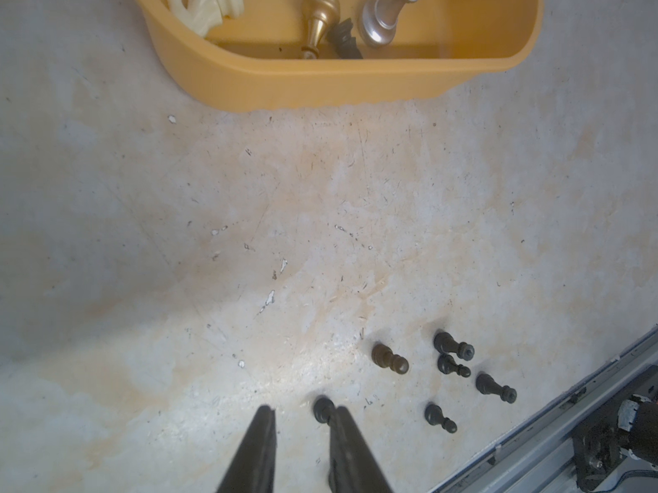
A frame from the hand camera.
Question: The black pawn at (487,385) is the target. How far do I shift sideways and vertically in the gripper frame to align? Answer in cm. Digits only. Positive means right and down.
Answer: [17.3, 12.3]

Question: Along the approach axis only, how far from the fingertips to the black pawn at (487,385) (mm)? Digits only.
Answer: 110

